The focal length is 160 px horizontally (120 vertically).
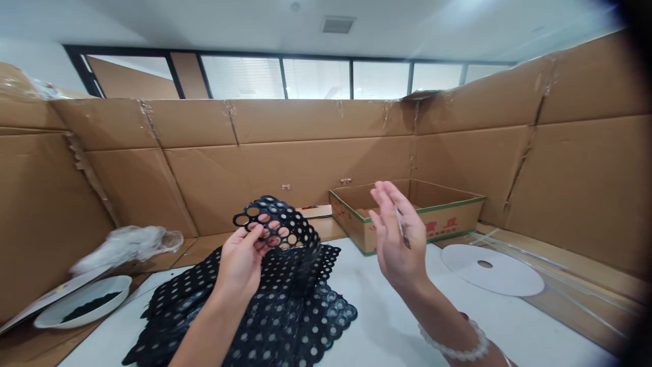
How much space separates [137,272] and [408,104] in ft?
3.731

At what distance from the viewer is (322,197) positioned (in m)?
0.693

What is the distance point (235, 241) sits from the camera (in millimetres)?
234

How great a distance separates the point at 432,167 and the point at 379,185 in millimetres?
549

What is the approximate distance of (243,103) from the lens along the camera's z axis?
1.667 ft

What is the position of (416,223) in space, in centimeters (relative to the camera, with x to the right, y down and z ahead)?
(10.7, 6.2, 17.9)

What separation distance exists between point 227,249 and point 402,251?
218 mm

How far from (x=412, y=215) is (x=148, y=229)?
0.763 metres

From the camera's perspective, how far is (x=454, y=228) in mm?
512

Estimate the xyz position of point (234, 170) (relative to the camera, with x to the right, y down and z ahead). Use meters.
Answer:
(-0.298, -0.049, 0.576)

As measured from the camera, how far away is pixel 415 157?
721 millimetres

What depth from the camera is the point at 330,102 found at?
0.574 meters

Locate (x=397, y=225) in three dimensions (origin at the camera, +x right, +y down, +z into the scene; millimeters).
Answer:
(82, 62, 170)

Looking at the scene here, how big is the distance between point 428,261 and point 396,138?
575 millimetres

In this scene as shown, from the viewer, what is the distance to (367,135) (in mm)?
646

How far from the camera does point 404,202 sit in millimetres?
205

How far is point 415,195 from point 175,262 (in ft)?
3.108

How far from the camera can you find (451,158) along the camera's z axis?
0.572 metres
